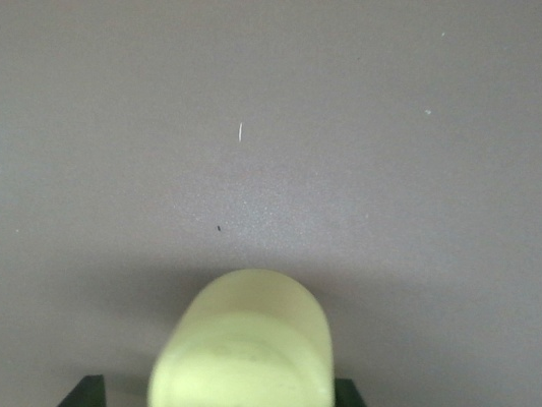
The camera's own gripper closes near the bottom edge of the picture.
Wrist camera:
- measured fingertip distance to the yellow cup @ (242,392) (centimetres): 5
